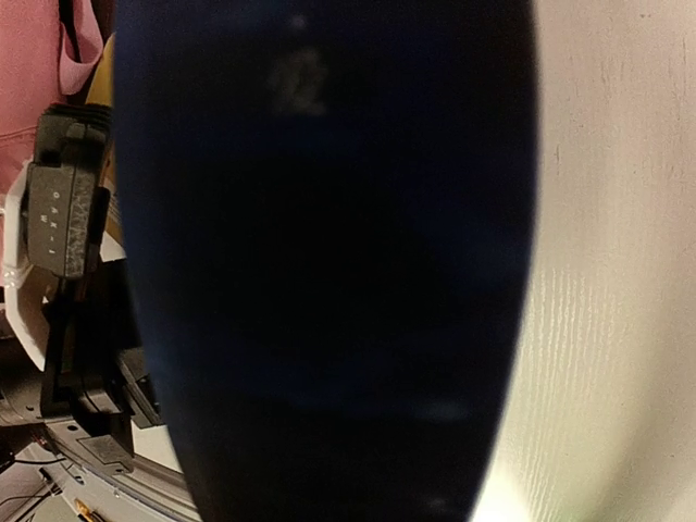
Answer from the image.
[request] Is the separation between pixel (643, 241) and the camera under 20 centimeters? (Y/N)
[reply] Y
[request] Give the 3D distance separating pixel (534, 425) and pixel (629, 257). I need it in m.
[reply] 0.095 meters
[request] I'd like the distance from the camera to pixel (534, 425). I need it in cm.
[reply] 16.0 centimeters
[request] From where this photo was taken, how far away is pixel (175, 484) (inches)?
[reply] 12.2 inches
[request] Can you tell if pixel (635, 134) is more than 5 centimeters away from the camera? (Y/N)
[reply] Y
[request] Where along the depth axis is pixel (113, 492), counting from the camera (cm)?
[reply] 38.9 centimeters
